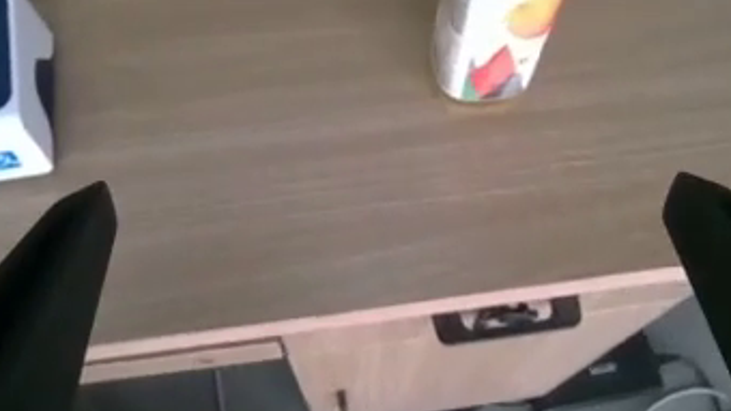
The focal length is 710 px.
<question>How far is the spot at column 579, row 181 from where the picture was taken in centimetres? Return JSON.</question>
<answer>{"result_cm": 45.2}</answer>
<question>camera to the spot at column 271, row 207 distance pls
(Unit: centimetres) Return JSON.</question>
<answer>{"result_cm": 43.6}</answer>
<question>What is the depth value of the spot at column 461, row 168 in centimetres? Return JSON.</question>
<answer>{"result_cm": 45.3}</answer>
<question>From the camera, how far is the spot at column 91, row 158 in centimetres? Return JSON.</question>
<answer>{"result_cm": 44.7}</answer>
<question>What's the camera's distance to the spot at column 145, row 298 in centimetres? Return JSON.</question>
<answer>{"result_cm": 40.7}</answer>
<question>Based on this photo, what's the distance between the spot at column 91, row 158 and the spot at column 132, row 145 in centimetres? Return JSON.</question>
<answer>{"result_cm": 2.7}</answer>
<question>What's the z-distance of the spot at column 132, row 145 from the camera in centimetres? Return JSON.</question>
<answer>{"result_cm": 45.2}</answer>
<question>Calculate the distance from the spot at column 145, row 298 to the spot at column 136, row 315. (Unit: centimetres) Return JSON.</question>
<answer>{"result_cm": 1.1}</answer>
